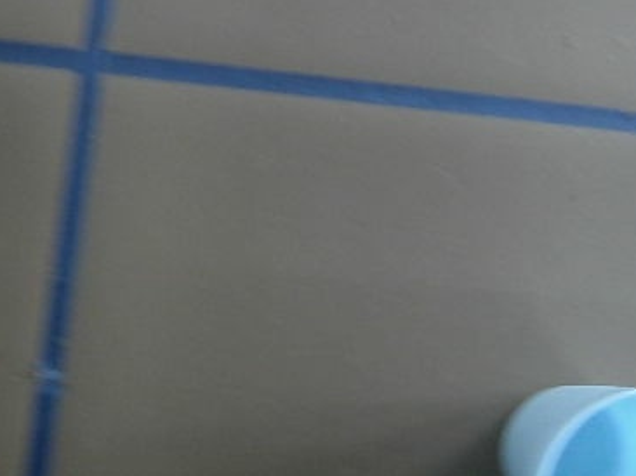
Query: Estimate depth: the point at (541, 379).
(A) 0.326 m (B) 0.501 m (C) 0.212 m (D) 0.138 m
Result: A
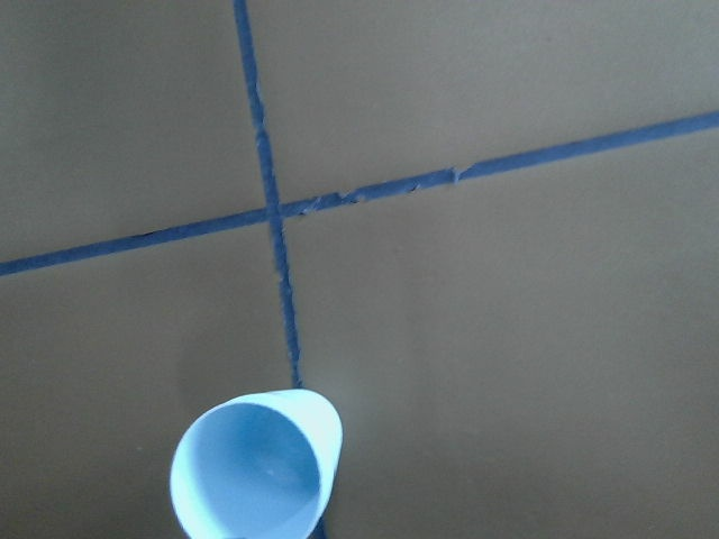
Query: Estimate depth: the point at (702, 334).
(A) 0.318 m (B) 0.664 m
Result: A
